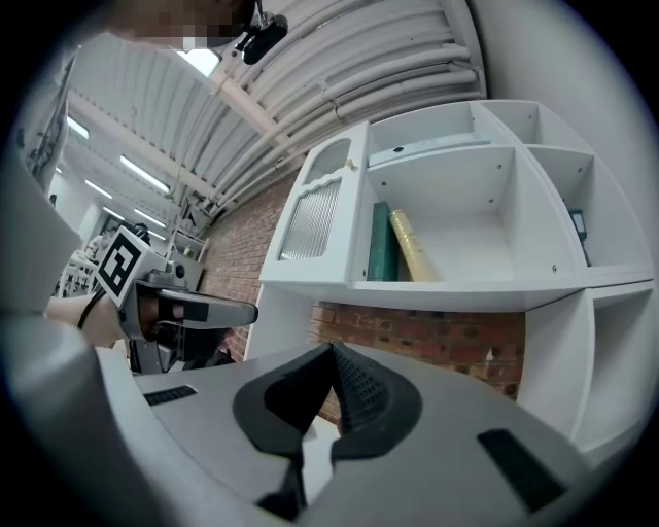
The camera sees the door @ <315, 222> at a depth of 16.2 in.
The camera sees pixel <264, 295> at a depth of 18.2 in.
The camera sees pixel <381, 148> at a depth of 23.0 in.
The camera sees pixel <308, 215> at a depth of 17.4 in.
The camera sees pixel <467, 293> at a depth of 7.5 in.
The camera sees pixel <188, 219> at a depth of 103.0 in.
